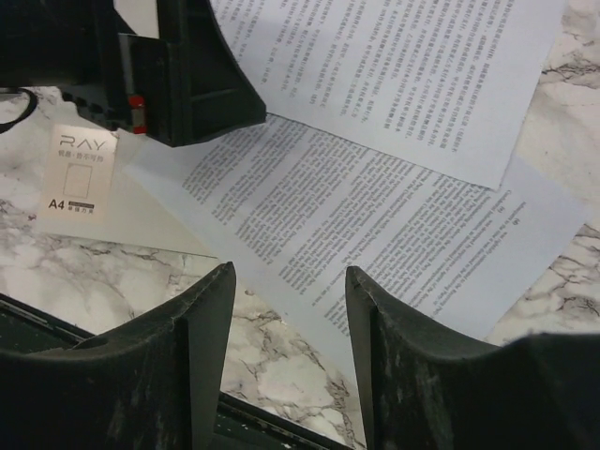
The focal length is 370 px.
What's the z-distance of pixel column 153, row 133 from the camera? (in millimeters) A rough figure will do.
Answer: Estimated at 194 millimeters.
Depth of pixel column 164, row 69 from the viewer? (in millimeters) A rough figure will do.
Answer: It's roughly 176 millimeters from the lens.
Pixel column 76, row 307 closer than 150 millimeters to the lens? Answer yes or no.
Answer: no
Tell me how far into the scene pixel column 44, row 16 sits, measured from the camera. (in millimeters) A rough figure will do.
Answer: That's 163 millimeters.
